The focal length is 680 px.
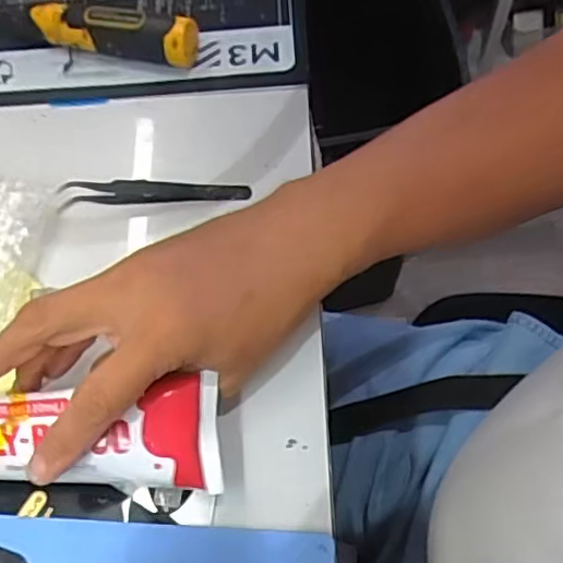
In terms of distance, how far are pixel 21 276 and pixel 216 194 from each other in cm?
12.5

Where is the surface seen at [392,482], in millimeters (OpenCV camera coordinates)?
(83, 151, 501)

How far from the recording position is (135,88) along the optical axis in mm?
469

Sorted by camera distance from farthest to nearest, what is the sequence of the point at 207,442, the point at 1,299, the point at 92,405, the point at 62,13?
the point at 62,13
the point at 1,299
the point at 207,442
the point at 92,405

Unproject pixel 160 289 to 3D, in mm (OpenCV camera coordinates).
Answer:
(-52, 4, 291)

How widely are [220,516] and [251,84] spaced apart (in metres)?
0.28

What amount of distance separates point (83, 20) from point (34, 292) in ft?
0.64

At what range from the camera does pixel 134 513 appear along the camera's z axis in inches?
12.73

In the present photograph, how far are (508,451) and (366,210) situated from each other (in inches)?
5.72

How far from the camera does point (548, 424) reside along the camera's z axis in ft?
1.12

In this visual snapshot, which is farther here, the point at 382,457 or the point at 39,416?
the point at 382,457

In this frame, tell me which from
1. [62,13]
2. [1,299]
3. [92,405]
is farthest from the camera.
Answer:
[62,13]

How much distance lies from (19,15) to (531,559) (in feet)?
1.53

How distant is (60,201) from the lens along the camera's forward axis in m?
0.42

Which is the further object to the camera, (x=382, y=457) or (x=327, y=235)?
(x=382, y=457)

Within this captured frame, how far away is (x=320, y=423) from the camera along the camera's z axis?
34.3cm

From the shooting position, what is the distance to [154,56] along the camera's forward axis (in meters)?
0.47

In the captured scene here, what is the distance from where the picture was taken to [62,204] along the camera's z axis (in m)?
0.42

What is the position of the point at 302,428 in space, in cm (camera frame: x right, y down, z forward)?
(1.1, 7.5, 34.3)

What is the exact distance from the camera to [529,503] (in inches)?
12.70

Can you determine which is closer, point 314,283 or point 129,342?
point 129,342

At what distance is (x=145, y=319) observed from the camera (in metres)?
0.28

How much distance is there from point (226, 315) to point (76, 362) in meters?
0.10
